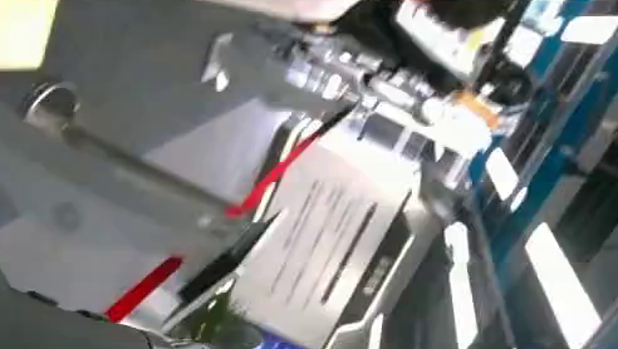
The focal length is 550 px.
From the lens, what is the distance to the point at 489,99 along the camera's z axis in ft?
7.300

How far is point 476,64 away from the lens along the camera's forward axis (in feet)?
7.178

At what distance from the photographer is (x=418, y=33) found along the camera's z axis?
2.128m

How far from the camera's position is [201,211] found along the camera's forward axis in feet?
5.280

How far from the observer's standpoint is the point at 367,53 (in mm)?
2249

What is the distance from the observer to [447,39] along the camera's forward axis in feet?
6.956
